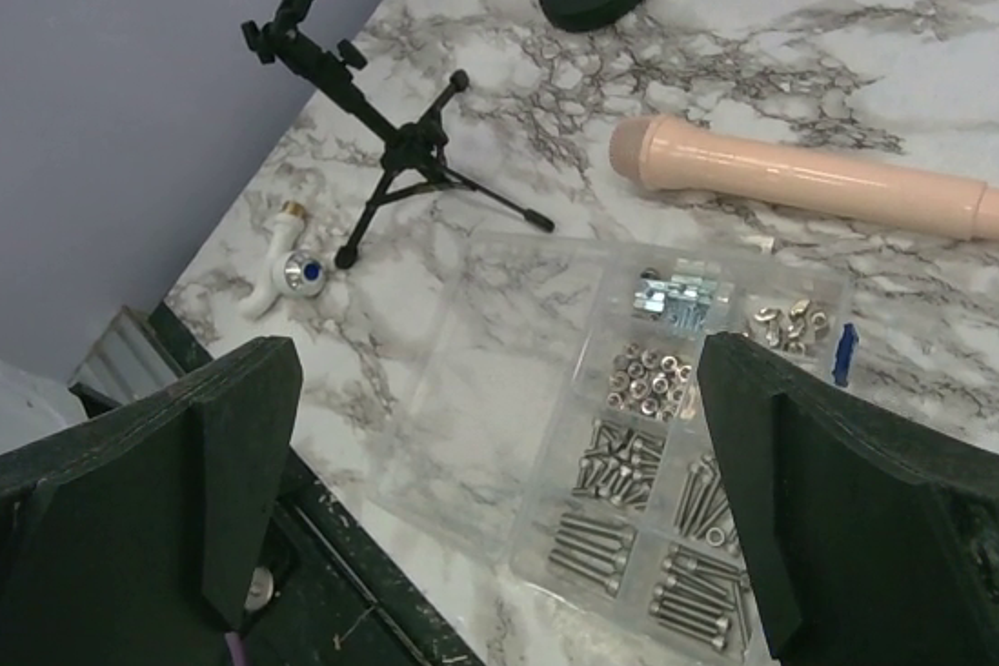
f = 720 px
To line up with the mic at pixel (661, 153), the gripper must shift right.
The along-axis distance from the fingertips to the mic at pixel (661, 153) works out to 25.1 cm.
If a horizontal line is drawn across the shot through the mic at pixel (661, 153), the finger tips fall below it.
